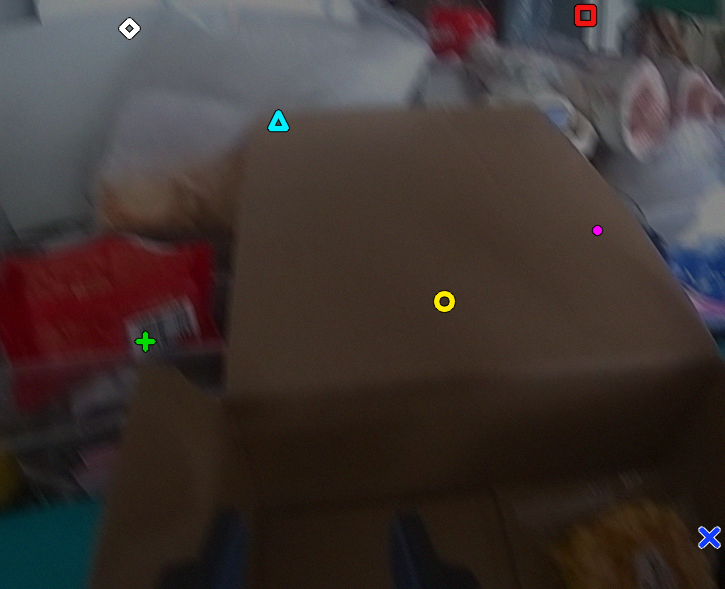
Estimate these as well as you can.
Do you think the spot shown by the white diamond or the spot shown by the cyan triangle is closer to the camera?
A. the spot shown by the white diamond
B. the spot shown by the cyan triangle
A.
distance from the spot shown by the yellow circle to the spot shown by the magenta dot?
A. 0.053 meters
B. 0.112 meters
B.
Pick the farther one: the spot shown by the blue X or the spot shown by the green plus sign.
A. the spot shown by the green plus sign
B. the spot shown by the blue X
A.
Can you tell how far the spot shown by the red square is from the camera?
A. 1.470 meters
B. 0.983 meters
A.
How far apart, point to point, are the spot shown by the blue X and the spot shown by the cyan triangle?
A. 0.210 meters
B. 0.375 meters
B.
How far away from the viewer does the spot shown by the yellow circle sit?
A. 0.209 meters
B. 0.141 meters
A.
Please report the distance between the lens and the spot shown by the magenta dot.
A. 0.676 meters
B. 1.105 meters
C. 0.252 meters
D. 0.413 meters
C.
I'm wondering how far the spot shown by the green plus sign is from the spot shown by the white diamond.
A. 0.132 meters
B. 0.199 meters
B.
